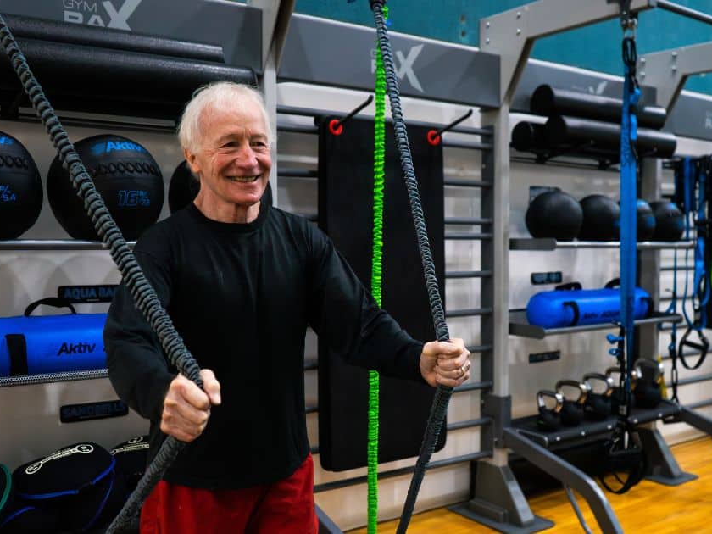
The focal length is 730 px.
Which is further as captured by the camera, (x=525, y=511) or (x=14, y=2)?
(x=525, y=511)

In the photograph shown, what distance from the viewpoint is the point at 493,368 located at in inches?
140

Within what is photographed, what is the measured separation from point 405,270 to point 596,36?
86.8 inches

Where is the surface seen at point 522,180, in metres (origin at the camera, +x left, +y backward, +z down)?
(-0.90, -3.88, -0.47)

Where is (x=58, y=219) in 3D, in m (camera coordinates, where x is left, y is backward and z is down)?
(0.96, -2.38, -0.15)

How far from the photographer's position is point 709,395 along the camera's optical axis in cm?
489

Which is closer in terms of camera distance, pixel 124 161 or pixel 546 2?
pixel 124 161

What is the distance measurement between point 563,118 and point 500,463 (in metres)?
1.72

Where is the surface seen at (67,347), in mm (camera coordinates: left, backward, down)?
(892, -2294, 251)

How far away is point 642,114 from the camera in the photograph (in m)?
3.80

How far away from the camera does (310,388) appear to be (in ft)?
10.6

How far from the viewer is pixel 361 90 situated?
3161mm

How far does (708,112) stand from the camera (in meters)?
4.45

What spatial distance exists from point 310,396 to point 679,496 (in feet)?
6.72

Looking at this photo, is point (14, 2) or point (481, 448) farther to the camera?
point (481, 448)

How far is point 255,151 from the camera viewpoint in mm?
1536

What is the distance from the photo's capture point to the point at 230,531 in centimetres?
158

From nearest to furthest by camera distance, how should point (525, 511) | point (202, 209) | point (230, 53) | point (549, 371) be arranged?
1. point (202, 209)
2. point (230, 53)
3. point (525, 511)
4. point (549, 371)

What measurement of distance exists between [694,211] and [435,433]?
3337 mm

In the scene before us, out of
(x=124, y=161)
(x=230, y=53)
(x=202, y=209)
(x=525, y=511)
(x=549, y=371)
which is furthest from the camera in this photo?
(x=549, y=371)

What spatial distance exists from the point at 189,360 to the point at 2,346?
1.42 metres

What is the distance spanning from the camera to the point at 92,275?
2.75m

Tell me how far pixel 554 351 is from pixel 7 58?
3.02 m
